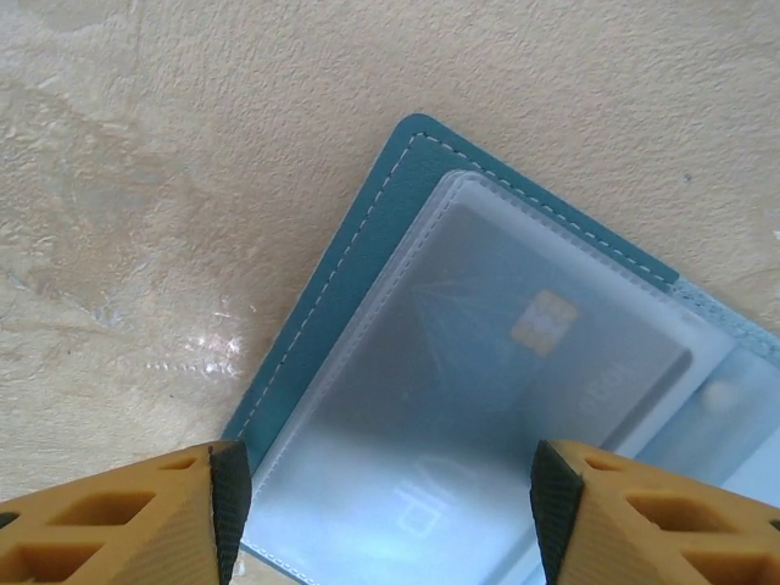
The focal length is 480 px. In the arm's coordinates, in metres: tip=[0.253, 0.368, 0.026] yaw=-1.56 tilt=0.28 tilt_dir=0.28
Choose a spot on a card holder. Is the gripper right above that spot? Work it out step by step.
Card holder: pixel (347, 261)
Going straight down, the gripper lands at: (393, 445)
Offset right in the image ~ -0.010 m
Offset up in the image ~ 0.038 m
Image right, in the arm's axes = (cos(yaw), sin(yaw)) = (cos(-1.56), sin(-1.56)) = (0.011, -1.000)
Image up, in the arm's axes = (-sin(yaw), cos(yaw)) = (1.000, 0.011)
Move = offset right * image right + offset up * image up = -0.010 * (0.011, -1.000) + 0.038 * (1.000, 0.011) = (0.038, 0.010) m
New position = tip + move = (0.253, 0.368) + (0.038, 0.010) = (0.291, 0.378) m
Length of the move = sqrt(0.038**2 + 0.010**2) = 0.039 m
Lined up (within 0.02 m)? 0.039 >= 0.02, so no
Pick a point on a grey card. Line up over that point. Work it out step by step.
Grey card: pixel (524, 367)
Going straight down, the gripper lands at: (393, 445)
Offset right in the image ~ 0.025 m
Offset up in the image ~ 0.018 m
Image right, in the arm's axes = (cos(yaw), sin(yaw)) = (cos(-1.56), sin(-1.56)) = (0.011, -1.000)
Image up, in the arm's axes = (-sin(yaw), cos(yaw)) = (1.000, 0.011)
Move = offset right * image right + offset up * image up = 0.025 * (0.011, -1.000) + 0.018 * (1.000, 0.011) = (0.018, -0.025) m
New position = tip + move = (0.253, 0.368) + (0.018, -0.025) = (0.271, 0.343) m
Length of the move = sqrt(0.018**2 + (-0.025)**2) = 0.031 m
Lined up before moving (within 0.02 m)? 0.031 >= 0.02, so no
